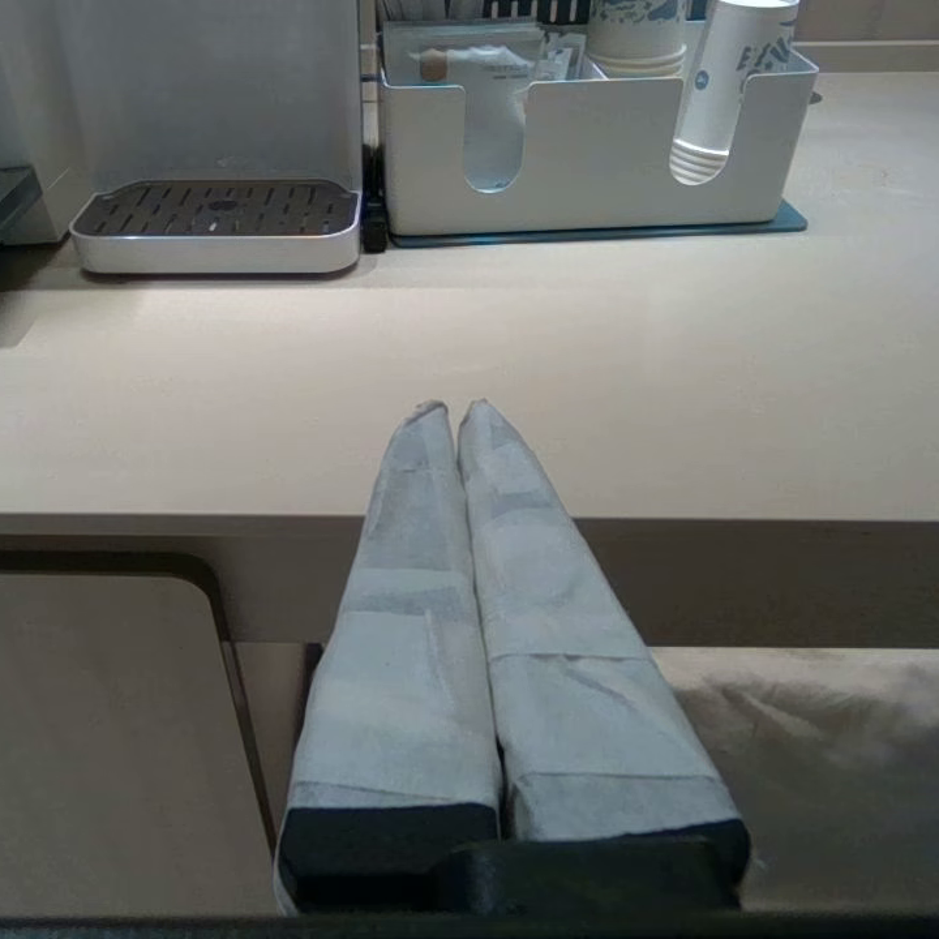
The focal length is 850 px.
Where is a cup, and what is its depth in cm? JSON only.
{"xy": [638, 47], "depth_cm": 56.9}
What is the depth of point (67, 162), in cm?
57.6
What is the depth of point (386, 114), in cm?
53.5
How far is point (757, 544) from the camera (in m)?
0.385
